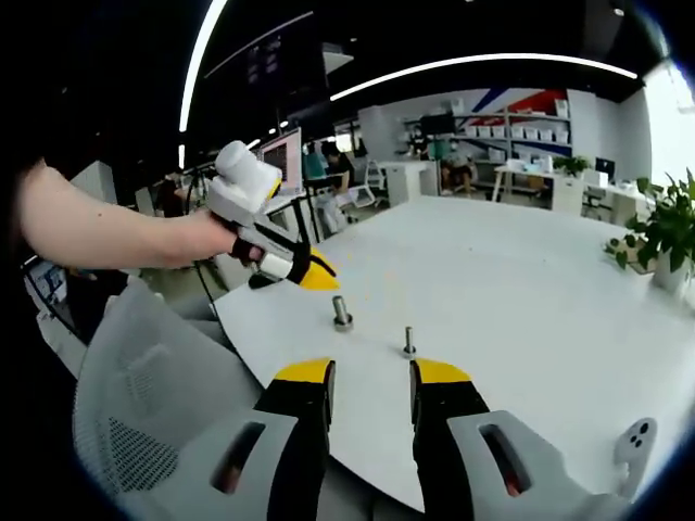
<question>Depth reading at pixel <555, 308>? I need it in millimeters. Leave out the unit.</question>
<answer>324</answer>
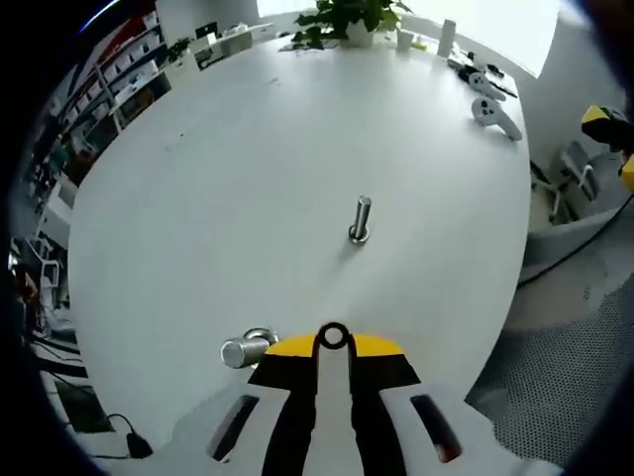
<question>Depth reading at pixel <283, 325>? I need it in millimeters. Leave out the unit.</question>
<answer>171</answer>
